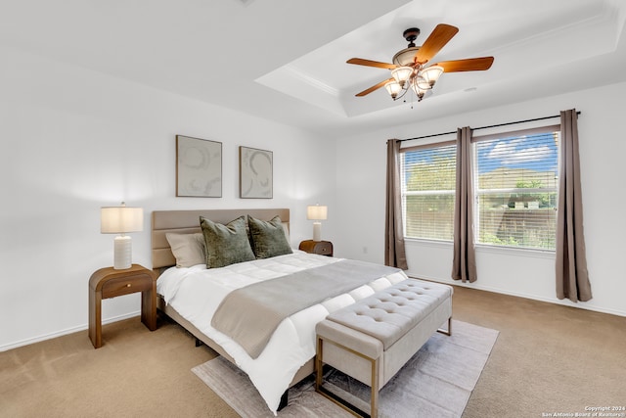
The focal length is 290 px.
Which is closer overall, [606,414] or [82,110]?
[606,414]

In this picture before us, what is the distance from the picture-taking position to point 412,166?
4.82 meters

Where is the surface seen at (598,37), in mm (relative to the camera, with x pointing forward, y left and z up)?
(2479, -2467, 1481)

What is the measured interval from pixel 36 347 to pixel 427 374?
10.6 ft

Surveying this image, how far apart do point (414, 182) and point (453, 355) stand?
3.03 meters

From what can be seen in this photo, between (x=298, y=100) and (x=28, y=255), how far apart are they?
3075mm

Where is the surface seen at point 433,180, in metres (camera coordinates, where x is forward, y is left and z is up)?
(4.57, -1.93, 0.45)

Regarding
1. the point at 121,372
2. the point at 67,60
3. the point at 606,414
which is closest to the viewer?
the point at 606,414

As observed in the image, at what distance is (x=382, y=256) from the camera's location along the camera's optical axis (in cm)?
504

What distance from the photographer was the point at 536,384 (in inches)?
77.0

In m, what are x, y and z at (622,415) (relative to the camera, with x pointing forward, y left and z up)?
(1.67, -1.81, -1.21)

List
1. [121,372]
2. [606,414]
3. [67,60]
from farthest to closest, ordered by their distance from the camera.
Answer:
[67,60] > [121,372] > [606,414]

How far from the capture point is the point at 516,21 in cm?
249

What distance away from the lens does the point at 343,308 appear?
6.68 ft

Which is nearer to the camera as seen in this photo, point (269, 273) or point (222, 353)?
point (222, 353)

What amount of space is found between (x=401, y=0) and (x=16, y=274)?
12.0ft

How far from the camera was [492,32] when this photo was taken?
265cm

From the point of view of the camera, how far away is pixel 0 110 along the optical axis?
2.36 m

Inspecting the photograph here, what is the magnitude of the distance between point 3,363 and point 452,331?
12.3ft

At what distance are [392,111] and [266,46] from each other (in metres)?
2.20

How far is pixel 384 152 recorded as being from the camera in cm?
498

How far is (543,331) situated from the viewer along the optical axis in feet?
9.07
